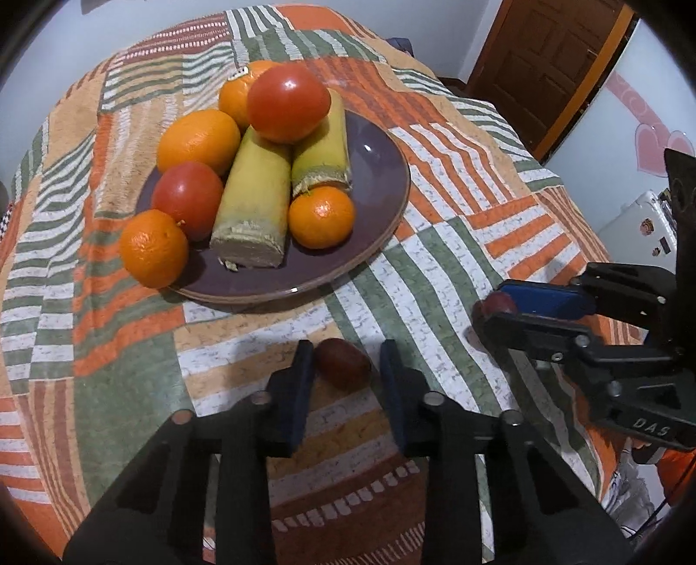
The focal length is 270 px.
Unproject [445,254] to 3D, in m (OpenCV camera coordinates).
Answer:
(0.057, -0.015, 0.151)

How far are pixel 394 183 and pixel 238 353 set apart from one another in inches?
5.29

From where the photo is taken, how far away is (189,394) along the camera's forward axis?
0.346 feet

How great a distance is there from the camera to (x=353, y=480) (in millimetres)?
97

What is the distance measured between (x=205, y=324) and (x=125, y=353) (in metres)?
0.058

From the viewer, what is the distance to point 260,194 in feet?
0.396

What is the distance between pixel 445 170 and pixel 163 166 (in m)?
0.203

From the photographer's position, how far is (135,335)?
0.366 ft

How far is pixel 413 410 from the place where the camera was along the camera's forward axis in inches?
3.00

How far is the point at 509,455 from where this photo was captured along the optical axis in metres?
0.050

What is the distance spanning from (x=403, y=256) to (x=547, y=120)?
188.5cm

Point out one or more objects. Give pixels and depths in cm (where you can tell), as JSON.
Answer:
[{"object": "wooden door", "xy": [543, 65]}, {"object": "big tomato", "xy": [286, 104], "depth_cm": 11.3}, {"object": "brown plate", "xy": [383, 165], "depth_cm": 17.0}]

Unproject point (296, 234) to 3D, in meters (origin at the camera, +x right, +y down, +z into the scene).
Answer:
(-0.026, -0.022, 0.129)

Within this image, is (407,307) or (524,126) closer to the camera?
(407,307)

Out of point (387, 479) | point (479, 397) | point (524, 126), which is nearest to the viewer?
point (387, 479)

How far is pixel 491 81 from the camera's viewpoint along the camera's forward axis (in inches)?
52.20

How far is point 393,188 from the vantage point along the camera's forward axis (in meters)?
0.158

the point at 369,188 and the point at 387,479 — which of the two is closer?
the point at 387,479
